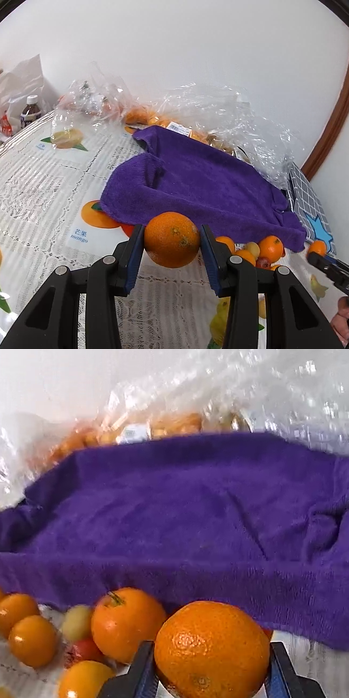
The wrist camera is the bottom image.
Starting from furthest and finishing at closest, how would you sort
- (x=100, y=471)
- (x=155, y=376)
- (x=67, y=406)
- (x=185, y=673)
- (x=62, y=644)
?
(x=67, y=406), (x=155, y=376), (x=100, y=471), (x=62, y=644), (x=185, y=673)

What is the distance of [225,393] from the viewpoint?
397mm

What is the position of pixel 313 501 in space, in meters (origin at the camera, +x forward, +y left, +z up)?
(0.251, -0.113, 0.020)

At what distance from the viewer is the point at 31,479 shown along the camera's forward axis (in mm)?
455

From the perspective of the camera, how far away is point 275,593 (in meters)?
0.16

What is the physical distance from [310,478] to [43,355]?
539 mm

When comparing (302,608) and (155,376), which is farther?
(155,376)

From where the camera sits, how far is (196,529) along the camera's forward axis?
0.26 metres

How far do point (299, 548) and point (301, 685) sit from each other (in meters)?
0.13

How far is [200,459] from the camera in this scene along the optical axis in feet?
1.15

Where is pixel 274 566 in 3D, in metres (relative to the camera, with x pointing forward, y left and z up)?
(0.158, -0.050, -0.021)

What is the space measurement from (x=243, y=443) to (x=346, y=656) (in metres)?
0.24

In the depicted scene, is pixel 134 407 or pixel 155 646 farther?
pixel 134 407

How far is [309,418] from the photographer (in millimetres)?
303

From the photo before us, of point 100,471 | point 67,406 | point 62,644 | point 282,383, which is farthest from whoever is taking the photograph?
point 67,406

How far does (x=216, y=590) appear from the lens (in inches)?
6.82

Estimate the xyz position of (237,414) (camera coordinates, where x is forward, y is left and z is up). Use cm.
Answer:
(36.7, -7.1, 13.0)

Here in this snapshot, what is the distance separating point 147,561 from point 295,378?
27.4cm

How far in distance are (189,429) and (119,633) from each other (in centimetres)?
31.3

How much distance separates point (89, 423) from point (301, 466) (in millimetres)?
385

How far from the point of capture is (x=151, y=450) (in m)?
0.37

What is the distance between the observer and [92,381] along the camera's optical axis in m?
0.54

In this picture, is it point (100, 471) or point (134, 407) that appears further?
point (134, 407)
